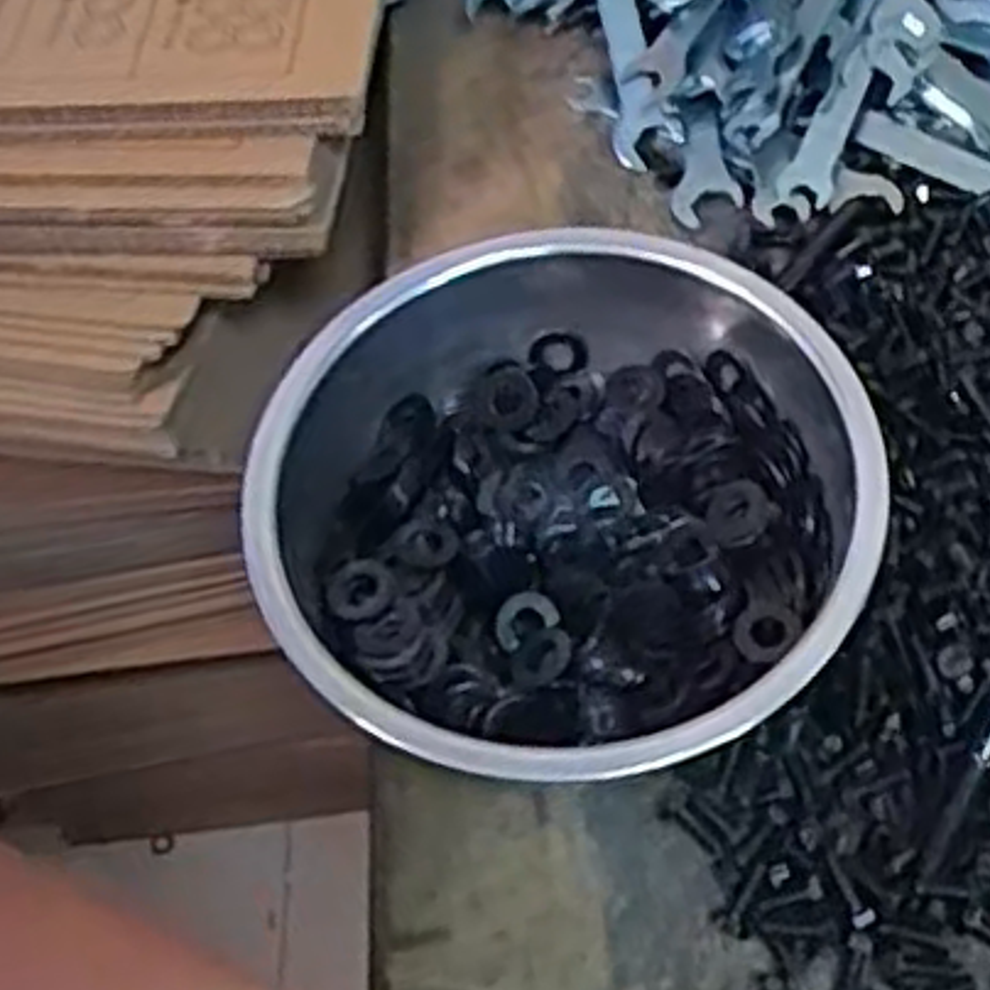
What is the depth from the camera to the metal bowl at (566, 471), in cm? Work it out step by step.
Edges: (241, 504), (891, 504)
Real span parallel to the image plane ≈ 18.5 cm
Span in the image = 891 - 241 = 650 px
Focal length ≈ 1390 px
Depth = focal length × real span / span in the image = 1390 × 18.5 / 650 = 39.6 cm
